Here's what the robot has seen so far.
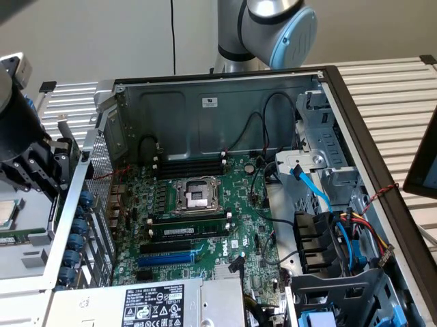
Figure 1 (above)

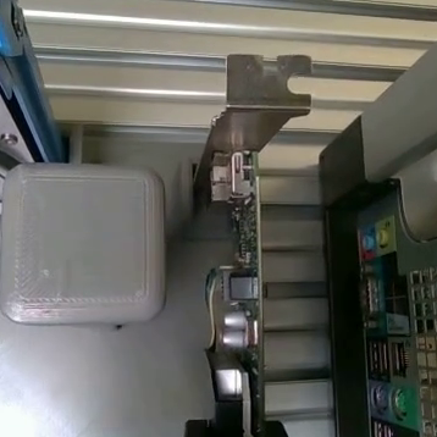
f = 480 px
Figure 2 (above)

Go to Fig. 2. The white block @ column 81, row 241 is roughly 1in across.
